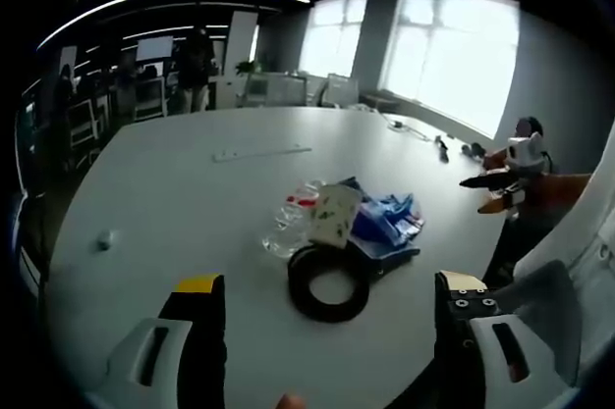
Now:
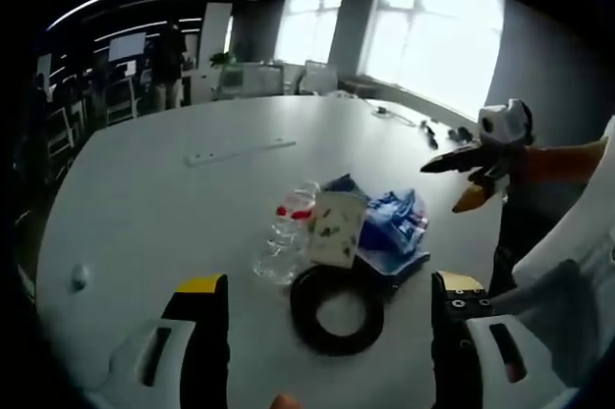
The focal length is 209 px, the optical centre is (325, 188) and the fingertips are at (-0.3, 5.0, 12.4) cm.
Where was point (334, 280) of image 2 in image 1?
[328, 258]
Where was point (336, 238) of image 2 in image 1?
[331, 220]
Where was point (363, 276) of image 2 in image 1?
[355, 259]
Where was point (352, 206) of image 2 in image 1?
[347, 196]
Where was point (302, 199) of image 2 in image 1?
[309, 191]
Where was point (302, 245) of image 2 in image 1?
[304, 228]
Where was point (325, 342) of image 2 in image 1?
[314, 307]
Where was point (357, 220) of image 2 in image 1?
[350, 208]
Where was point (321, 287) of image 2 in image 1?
[316, 263]
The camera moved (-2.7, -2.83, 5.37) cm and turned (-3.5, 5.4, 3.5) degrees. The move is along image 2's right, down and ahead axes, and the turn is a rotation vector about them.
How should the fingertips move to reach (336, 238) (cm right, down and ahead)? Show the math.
In image 1: (331, 220)
Lens distortion: small
Without the rotation = (331, 220) rotated by (3.5, -5.4, -3.5) degrees = (313, 207)
Parallax in y = 207 - 238 = -31 px
Pixels from centre = 207 - 188 = 19 px
Depth = (focal length × move down - pixels from centre × move ahead) / parallax = (209 × (-2.83) - 19 × 5.37) / (-31) = (-591.47 - 102.03) / (-31) = -693.5 / (-31) = 22.4 cm
Right of the camera = (x - centre x) × depth / focal length = (336 - 325) × 22.4 / 209 = 1.2 cm
Down from the camera = (y - centre y) × depth / focal length = (238 - 188) × 22.4 / 209 = 5.4 cm
Offset = (right, down, depth) - fingertips = (1.2, 5.4, 22.4) - (-0.3, 5.0, 12.4) = (1.5, 0.4, 10.0) cm
Would closing now pinch that exact spot? no
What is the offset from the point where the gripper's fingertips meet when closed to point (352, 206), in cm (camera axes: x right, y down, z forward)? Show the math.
In image 1: (347, 196)
Lens distortion: small
Without the rotation = (347, 196) rotated by (3.5, -5.4, -3.5) degrees = (327, 182)
Parallax in x = 327 - 352 = -25 px
Pixels from centre = 327 - 325 = 2 px
Depth = (focal length × move right - pixels from centre × move ahead) / parallax = (209 × (-2.7) - 2 × 5.37) / (-25) = (-564.3 - 10.74) / (-25) = -575.04 / (-25) = 23.0 cm
Right of the camera = (x - centre x) × depth / focal length = (352 - 325) × 23.0 / 209 = 3.0 cm
Down from the camera = (y - centre y) × depth / focal length = (206 - 188) × 23.0 / 209 = 2.0 cm
Offset = (right, down, depth) - fingertips = (3.0, 2.0, 23.0) - (-0.3, 5.0, 12.4) = (3.3, -3.0, 10.6) cm
Would closing now pinch that exact spot? no
